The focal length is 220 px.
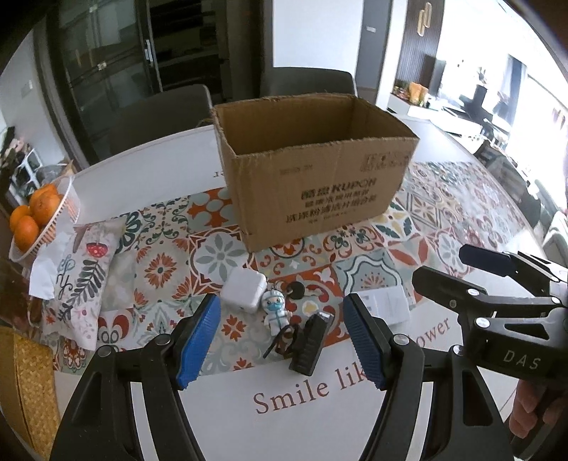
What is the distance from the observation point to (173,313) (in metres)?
0.242

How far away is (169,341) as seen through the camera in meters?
0.073

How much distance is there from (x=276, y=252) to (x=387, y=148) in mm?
194

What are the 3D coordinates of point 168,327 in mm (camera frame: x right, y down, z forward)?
(-141, 108, 232)

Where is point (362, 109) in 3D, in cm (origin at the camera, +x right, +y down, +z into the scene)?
(13.2, -21.3, 29.0)

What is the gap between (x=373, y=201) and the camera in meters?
0.286

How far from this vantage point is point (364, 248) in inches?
11.86

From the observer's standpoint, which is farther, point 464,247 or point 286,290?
point 286,290

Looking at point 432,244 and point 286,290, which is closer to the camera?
point 286,290

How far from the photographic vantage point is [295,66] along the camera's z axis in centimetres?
106.8

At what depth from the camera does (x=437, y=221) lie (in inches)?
13.16

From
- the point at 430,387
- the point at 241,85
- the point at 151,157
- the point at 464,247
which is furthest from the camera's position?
the point at 241,85

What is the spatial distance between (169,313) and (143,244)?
13.1 cm

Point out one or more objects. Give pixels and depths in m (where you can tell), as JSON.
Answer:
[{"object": "patterned cloth pouch", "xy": [82, 273]}, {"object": "open cardboard box", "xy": [312, 167], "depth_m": 0.199}, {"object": "dark round key fob", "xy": [296, 291], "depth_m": 0.259}, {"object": "small masked figurine", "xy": [276, 312], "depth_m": 0.229}, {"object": "white charger block", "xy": [244, 290], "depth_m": 0.234}, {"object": "woven mat", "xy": [28, 383]}]

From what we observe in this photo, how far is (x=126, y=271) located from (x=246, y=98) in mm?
1564

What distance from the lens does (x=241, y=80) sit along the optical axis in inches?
48.74

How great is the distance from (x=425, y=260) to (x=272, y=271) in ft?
0.776

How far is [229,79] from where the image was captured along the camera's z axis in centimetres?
123.9
